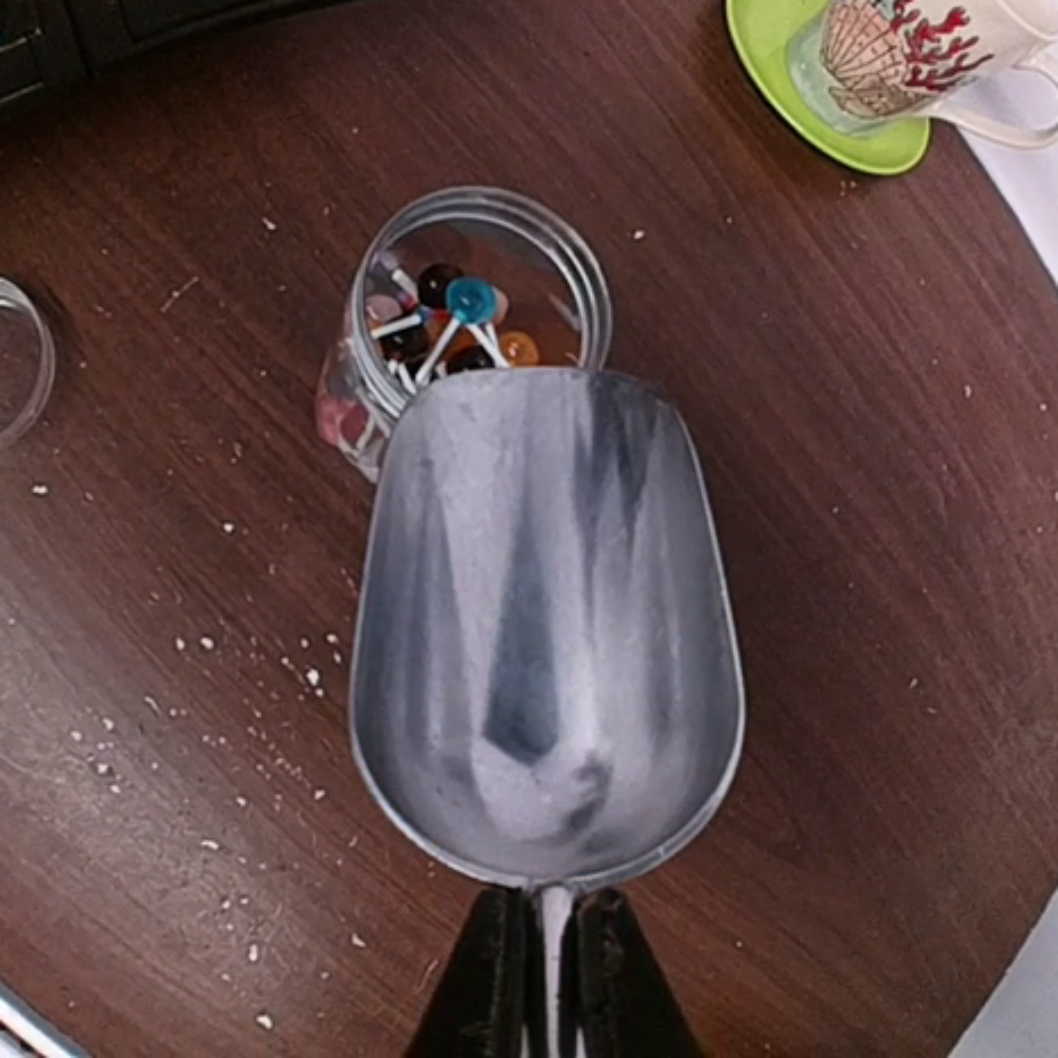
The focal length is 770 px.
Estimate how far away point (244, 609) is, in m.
0.26
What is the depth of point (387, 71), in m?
0.29
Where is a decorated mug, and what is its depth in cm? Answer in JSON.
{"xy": [904, 37], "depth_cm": 29.4}
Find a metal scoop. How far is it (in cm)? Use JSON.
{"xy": [552, 700], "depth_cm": 11.3}
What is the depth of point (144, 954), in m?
0.23
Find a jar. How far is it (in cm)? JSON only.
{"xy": [475, 280], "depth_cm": 21.6}
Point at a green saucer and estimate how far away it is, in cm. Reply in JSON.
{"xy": [768, 1], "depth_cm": 36.7}
